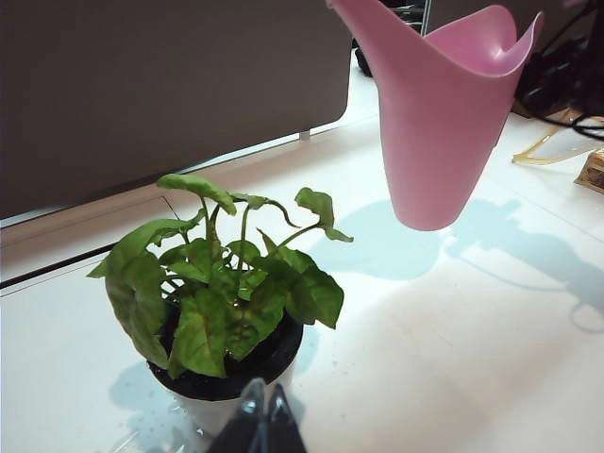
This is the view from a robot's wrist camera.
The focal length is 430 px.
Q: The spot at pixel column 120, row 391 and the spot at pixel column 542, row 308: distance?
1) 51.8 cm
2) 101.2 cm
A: 1
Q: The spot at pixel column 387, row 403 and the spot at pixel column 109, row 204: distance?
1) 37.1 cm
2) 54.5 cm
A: 2
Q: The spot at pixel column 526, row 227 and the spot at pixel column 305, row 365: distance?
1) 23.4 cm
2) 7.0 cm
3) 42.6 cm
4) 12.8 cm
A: 3
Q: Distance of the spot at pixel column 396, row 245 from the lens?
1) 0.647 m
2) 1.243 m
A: 1
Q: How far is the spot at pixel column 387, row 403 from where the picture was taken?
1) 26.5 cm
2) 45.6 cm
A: 2
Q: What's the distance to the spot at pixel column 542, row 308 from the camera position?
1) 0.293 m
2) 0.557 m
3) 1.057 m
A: 2
